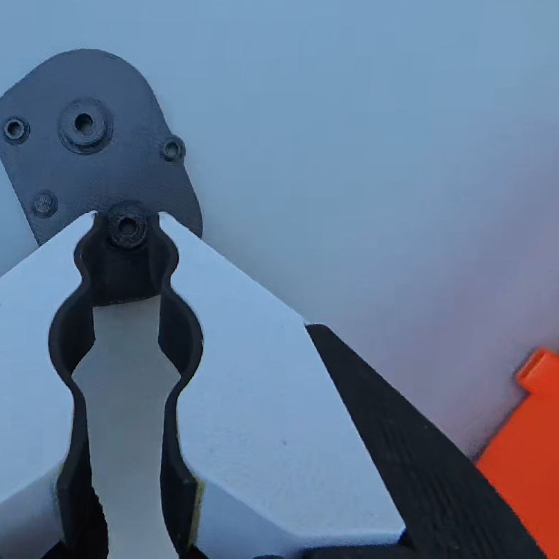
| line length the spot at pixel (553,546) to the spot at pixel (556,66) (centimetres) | 12.6 |
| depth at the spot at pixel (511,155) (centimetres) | 18.3 |
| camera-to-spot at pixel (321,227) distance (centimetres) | 17.0 |
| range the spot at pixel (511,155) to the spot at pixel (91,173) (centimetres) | 12.0 |
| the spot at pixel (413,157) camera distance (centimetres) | 17.5 |
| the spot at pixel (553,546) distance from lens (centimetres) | 14.6 |
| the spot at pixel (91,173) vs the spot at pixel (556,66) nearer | spot at pixel (91,173) |
